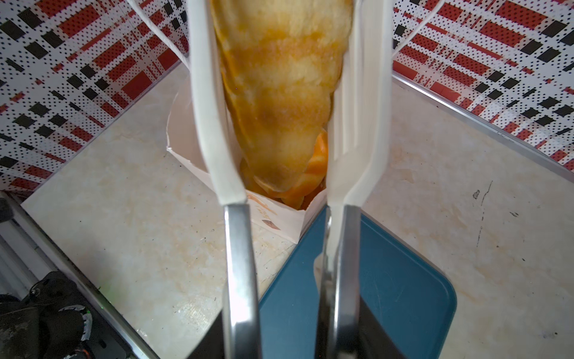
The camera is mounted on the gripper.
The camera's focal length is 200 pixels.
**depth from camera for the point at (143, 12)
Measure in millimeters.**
448 mm.

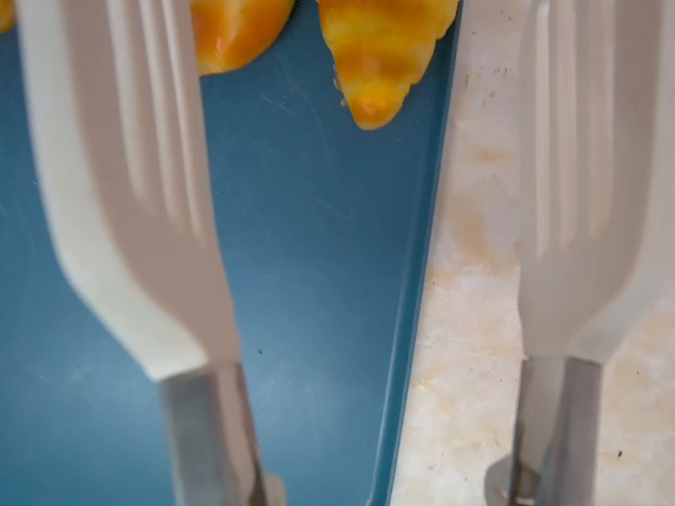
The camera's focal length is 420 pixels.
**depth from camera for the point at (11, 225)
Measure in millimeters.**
232 mm.

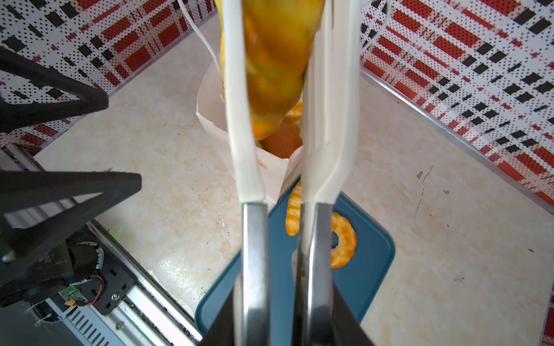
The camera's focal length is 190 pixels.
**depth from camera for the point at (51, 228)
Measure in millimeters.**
112 mm.

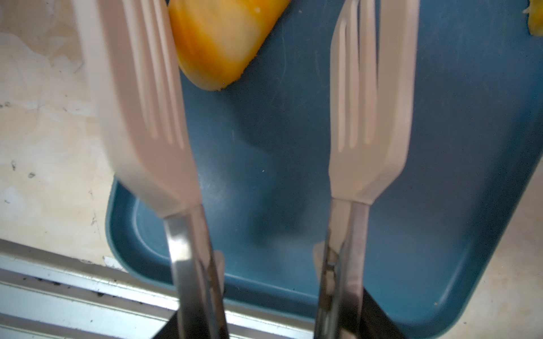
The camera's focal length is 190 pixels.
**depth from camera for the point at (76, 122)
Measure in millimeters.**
113 mm.

